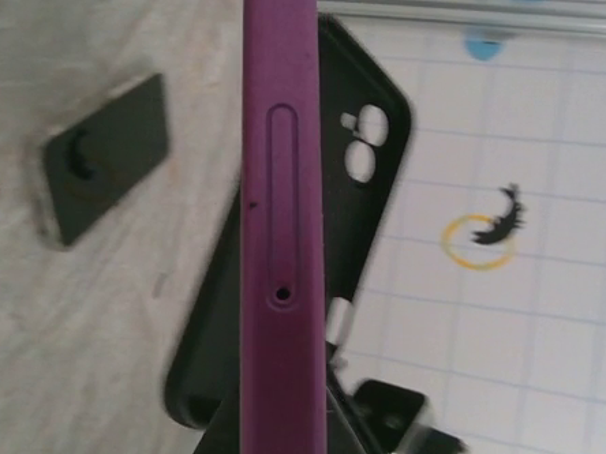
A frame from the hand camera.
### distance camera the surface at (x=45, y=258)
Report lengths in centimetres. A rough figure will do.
31 centimetres

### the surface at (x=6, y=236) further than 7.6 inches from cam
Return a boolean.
true

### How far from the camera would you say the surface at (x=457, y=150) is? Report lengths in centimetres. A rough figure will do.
68 centimetres

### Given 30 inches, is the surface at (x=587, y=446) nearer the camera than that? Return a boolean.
true

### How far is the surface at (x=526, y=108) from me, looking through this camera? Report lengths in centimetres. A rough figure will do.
68 centimetres

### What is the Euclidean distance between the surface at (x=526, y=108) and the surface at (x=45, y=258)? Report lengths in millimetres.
591 millimetres

